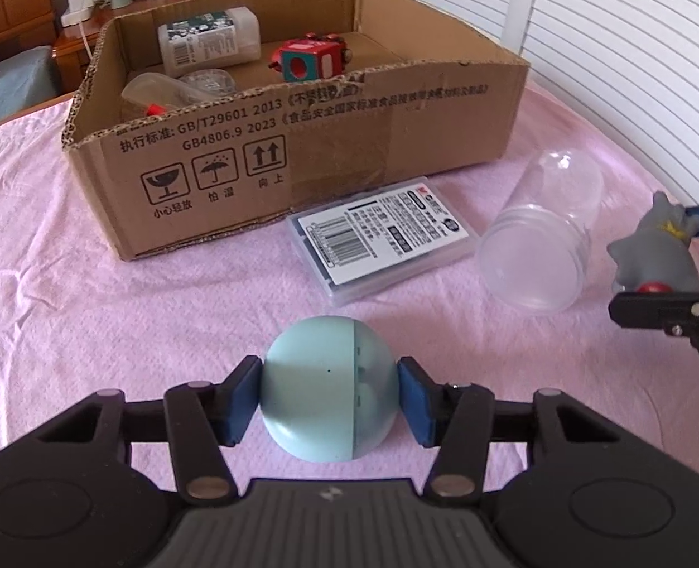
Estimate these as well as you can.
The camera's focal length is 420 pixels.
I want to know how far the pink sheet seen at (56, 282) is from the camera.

about 18.4 centimeters

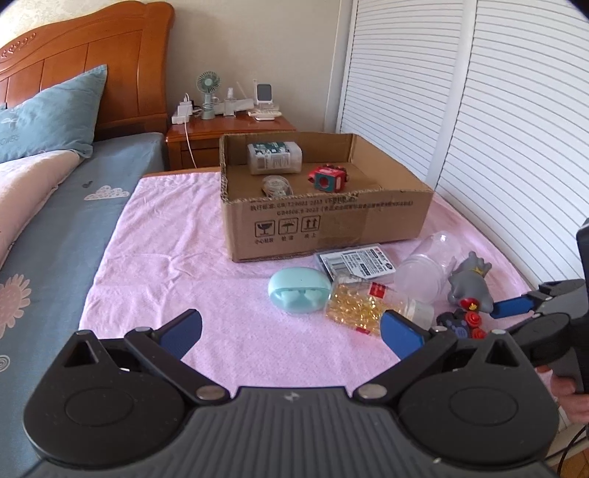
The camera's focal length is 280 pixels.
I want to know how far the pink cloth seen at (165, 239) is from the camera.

about 31.7 centimeters

